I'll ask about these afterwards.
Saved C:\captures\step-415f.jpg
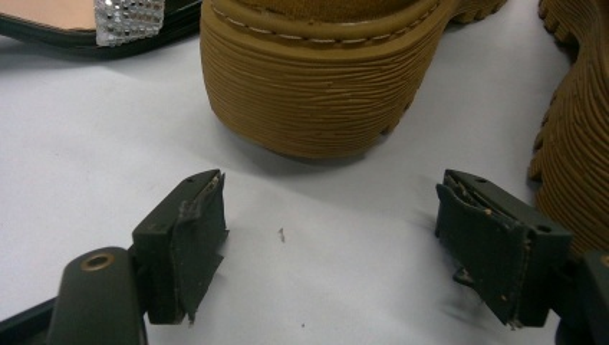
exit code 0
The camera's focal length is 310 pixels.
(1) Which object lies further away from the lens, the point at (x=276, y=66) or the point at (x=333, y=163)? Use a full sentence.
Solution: Of the pair the point at (x=276, y=66) and the point at (x=333, y=163), the one farther out is the point at (x=333, y=163).
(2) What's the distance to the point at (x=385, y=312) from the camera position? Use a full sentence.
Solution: The camera is separated from the point at (x=385, y=312) by 9.2 cm.
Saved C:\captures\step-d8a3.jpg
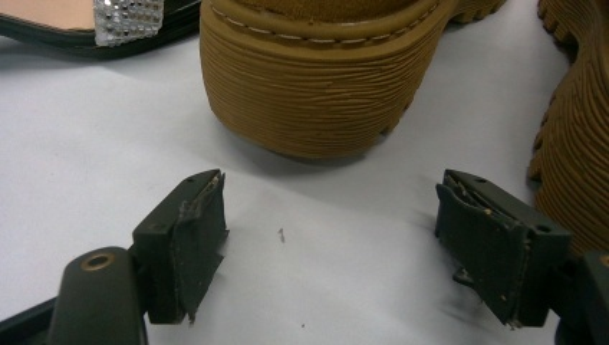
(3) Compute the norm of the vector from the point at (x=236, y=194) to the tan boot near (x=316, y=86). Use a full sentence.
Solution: Measured in 3D, the distance from the point at (x=236, y=194) to the tan boot near (x=316, y=86) is 5.1 cm.
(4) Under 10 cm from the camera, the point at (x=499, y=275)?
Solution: yes
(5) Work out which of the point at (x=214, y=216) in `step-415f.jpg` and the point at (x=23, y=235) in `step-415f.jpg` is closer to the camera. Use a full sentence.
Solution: The nearer to the camera, of the point at (x=214, y=216) in `step-415f.jpg` and the point at (x=23, y=235) in `step-415f.jpg`, is the point at (x=214, y=216) in `step-415f.jpg`.
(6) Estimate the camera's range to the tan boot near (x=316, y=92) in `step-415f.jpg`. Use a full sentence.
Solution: The tan boot near (x=316, y=92) in `step-415f.jpg` sits 9.3 cm from the camera.
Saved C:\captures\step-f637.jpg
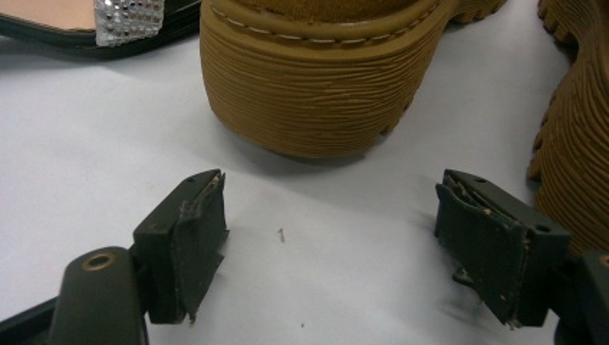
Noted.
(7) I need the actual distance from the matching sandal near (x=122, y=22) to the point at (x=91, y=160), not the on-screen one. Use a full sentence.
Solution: The real-world distance between the matching sandal near (x=122, y=22) and the point at (x=91, y=160) is approximately 7.6 cm.
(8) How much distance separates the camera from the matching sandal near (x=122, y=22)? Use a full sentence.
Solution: The z-distance from the camera to the matching sandal near (x=122, y=22) is 15.5 cm.
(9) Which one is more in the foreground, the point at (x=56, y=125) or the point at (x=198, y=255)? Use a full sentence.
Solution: Between the point at (x=198, y=255) and the point at (x=56, y=125), the nearer to the camera turns out to be the point at (x=198, y=255).
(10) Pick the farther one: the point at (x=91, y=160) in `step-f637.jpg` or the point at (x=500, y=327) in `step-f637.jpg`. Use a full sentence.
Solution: Ranking the point at (x=91, y=160) in `step-f637.jpg` and the point at (x=500, y=327) in `step-f637.jpg` by depth, the farther comes out as the point at (x=91, y=160) in `step-f637.jpg`.
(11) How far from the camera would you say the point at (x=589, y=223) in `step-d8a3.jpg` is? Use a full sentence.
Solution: The image puts the point at (x=589, y=223) in `step-d8a3.jpg` at a depth of 9.3 cm.
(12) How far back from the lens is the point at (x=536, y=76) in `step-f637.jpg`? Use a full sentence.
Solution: Relative to the camera, the point at (x=536, y=76) in `step-f637.jpg` sits at a depth of 15.9 cm.
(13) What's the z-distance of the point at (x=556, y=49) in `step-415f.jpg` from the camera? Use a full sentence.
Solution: Measured from the camera, the point at (x=556, y=49) in `step-415f.jpg` is 17.3 cm away.
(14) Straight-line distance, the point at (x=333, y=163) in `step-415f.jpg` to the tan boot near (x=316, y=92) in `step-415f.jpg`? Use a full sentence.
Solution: Measured point to point, the point at (x=333, y=163) in `step-415f.jpg` and the tan boot near (x=316, y=92) in `step-415f.jpg` are 3.9 cm apart.
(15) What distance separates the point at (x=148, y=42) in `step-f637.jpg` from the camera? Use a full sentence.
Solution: Measured from the camera, the point at (x=148, y=42) in `step-f637.jpg` is 17.4 cm away.
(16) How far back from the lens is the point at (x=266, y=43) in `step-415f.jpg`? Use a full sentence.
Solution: The point at (x=266, y=43) in `step-415f.jpg` has a depth from the camera of 9.0 cm.
